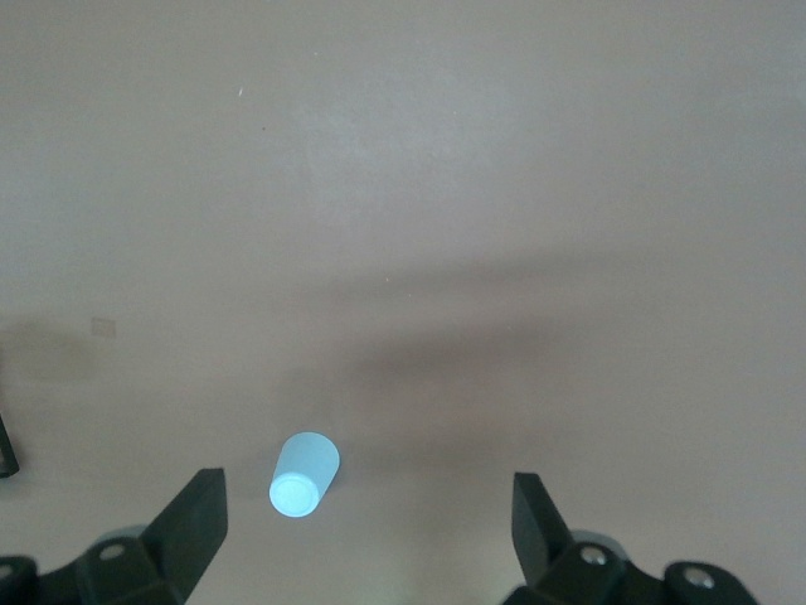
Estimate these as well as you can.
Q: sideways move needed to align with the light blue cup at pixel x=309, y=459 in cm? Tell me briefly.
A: 9.9 cm left.
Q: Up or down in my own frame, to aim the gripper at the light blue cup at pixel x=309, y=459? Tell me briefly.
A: Move down.
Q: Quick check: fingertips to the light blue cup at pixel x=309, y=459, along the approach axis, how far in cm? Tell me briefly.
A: Estimated 38.9 cm.
